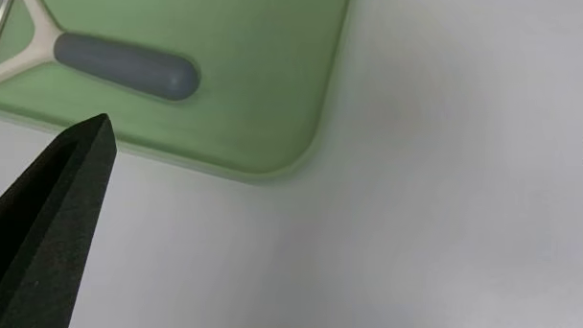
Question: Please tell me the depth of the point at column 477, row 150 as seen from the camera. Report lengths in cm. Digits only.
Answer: 31.3

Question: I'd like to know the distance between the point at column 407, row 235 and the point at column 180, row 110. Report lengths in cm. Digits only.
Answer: 14.0

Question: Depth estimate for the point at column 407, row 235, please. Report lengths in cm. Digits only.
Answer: 31.5

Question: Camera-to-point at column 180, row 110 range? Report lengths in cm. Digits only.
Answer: 34.5

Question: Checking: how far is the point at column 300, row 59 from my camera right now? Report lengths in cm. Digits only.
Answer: 33.5

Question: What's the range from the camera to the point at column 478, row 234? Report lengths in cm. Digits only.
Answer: 30.8

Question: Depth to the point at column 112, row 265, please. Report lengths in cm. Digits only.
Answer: 34.6

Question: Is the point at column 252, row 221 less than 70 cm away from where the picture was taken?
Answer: yes

